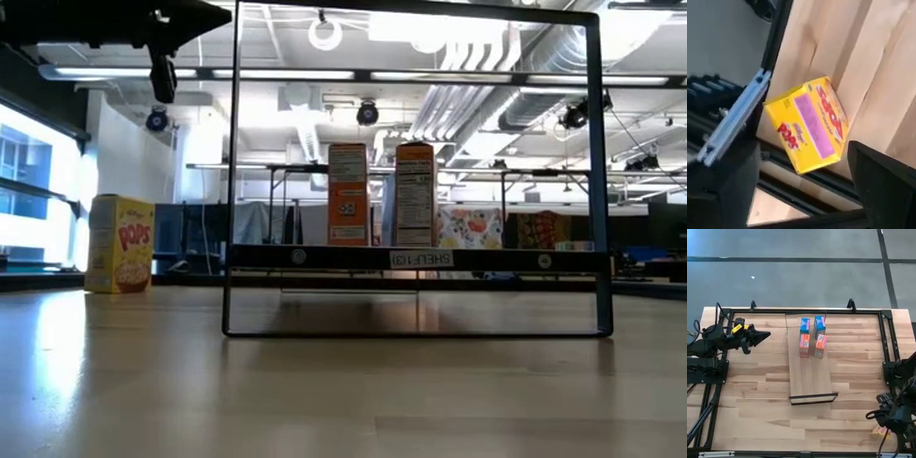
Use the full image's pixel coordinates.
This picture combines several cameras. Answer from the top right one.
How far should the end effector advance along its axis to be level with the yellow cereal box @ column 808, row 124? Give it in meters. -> 0.060 meters in the pointing direction.
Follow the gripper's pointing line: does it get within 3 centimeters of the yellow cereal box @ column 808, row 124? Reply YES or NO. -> YES.
